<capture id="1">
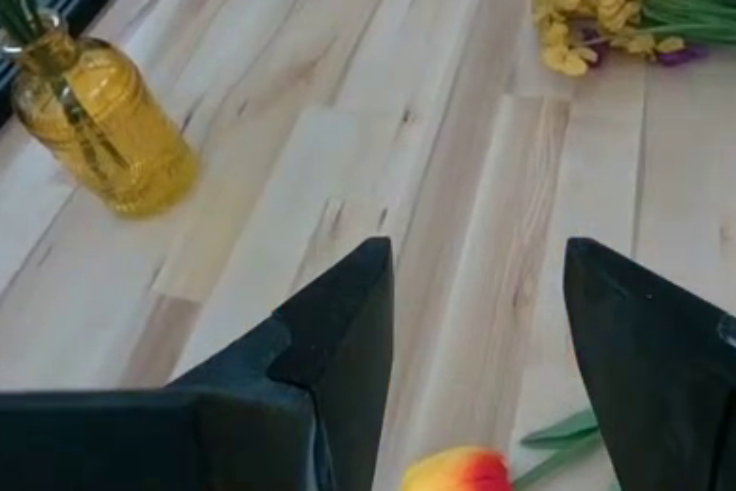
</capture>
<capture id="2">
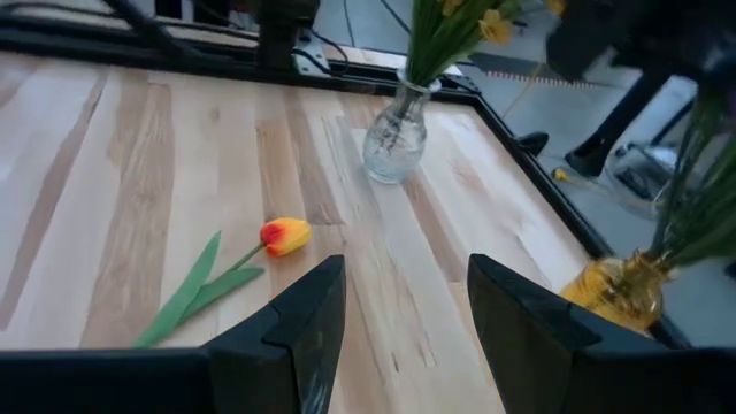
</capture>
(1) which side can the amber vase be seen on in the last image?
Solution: Right.
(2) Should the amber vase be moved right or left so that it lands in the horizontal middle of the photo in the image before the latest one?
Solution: Right.
